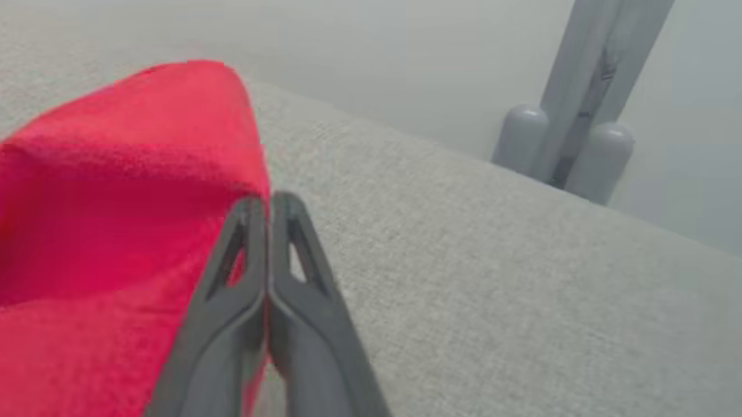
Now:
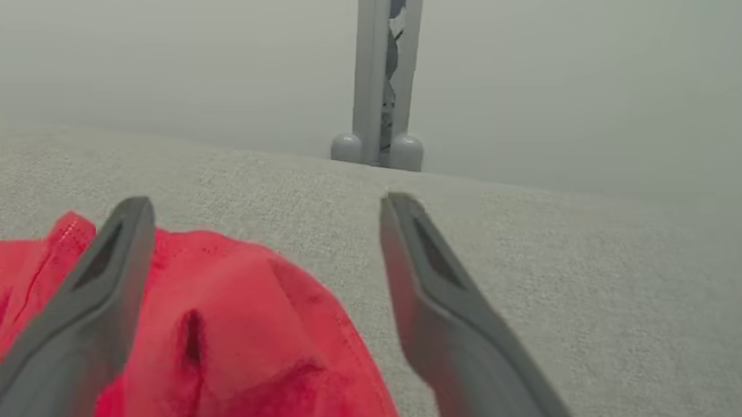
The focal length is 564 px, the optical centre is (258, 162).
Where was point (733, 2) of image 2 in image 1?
out of view
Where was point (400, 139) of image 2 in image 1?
[602, 128]
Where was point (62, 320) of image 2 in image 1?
on the gripper
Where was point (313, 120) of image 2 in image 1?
[490, 78]
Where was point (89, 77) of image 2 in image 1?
out of view
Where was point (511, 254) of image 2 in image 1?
out of view
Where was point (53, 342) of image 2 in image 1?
on the gripper
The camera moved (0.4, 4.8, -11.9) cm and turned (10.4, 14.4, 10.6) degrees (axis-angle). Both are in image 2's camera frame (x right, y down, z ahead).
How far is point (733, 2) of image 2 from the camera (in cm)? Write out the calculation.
Match in image 1: out of view, so can't triangulate
Estimated depth ≈ 51.8 cm
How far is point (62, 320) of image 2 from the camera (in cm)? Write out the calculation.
Match in image 1: it moves with the camera, so can't triangulate
Estimated depth ≈ 7.6 cm
